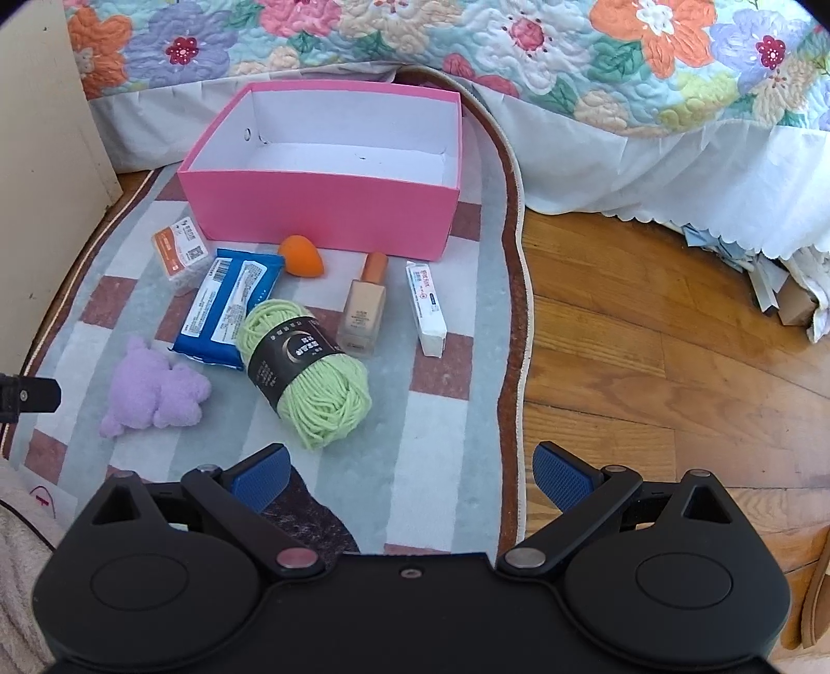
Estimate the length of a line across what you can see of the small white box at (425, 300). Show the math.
Real span ~ 9.4 cm
Endpoints: (417, 263), (438, 357)
Span in pixels = sqrt((438 - 417)**2 + (357 - 263)**2) = 96 px
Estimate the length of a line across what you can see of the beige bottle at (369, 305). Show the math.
Real span ~ 3.5 cm
Endpoints: (347, 299), (383, 309)
Span in pixels = sqrt((383 - 347)**2 + (309 - 299)**2) = 37 px
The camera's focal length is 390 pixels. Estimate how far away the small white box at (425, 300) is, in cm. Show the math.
Distance from the camera = focal length * real span / span in pixels = 390 * 9.4 / 96 = 38.2 cm
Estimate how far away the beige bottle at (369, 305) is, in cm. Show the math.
Distance from the camera = focal length * real span / span in pixels = 390 * 3.5 / 37 = 36.9 cm
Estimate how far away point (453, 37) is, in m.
0.338
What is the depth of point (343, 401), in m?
0.268
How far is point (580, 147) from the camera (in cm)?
40.0
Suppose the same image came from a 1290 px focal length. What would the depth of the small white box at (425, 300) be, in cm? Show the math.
Distance from the camera = focal length * real span / span in pixels = 1290 * 9.4 / 96 = 126.3 cm
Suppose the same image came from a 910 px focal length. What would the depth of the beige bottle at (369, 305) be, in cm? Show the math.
Distance from the camera = focal length * real span / span in pixels = 910 * 3.5 / 37 = 86.1 cm
